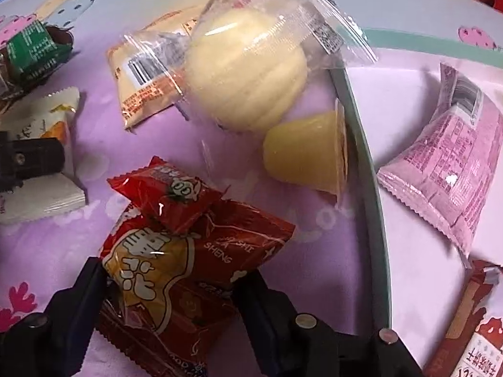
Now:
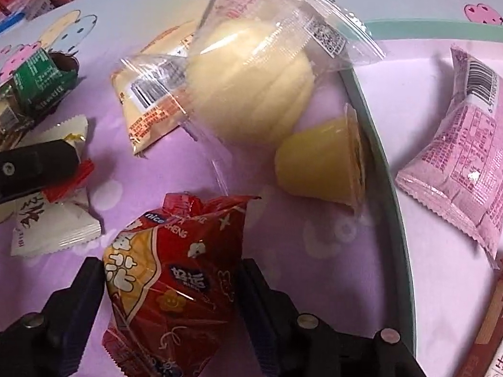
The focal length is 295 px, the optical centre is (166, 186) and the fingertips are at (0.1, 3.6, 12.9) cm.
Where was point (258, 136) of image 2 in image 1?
[250, 121]
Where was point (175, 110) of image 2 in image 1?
[170, 89]
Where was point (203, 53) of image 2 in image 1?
[207, 35]
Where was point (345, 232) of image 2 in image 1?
[325, 220]
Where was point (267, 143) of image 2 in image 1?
[258, 128]
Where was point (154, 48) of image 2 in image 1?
[156, 27]
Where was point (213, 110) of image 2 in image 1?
[209, 92]
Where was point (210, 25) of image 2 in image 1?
[216, 11]
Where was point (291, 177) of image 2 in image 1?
[278, 163]
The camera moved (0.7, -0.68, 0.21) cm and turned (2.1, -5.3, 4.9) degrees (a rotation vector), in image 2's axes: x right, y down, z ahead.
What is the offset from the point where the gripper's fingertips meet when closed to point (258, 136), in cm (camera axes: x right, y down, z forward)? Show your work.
Same point in image 1: (250, 121)
Lens distortion: small
Without the rotation = (250, 121) rotated by (-2.1, 5.3, -4.9) degrees = (274, 122)
Parallax in x = 274 - 258 = 16 px
Pixels from centre = 274 - 166 = 108 px
Depth = (focal length × move right - pixels from centre × move ahead) / parallax = (295 × 0.7 - 108 × 0.21) / 16 = (206.5 - 22.68) / 16 = 183.82 / 16 = 11.5 cm
Right of the camera ≈ 3.7 cm
Down from the camera ≈ -2.0 cm
From the fingertips = (right, down, depth) - fingertips = (3.7, -2.0, 11.5) - (0.1, 3.6, 12.9) = (3.6, -5.6, -1.4) cm
Between the fingers? no
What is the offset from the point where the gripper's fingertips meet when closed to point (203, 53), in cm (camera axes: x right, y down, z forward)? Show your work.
Same point in image 1: (207, 35)
Lens distortion: large, but it has little effect on this depth
Without the rotation = (207, 35) rotated by (-2.1, 5.3, -4.9) degrees = (222, 42)
Parallax in x = 222 - 203 = 19 px
Pixels from centre = 222 - 166 = 56 px
Depth = (focal length × move right - pixels from centre × move ahead) / parallax = (295 × 0.7 - 56 × 0.21) / 19 = (206.5 - 11.76) / 19 = 194.74 / 19 = 10.2 cm
Right of the camera ≈ 1.4 cm
Down from the camera ≈ -5.0 cm
From the fingertips = (right, down, depth) - fingertips = (1.4, -5.0, 10.2) - (0.1, 3.6, 12.9) = (1.3, -8.6, -2.7) cm
Between the fingers? no
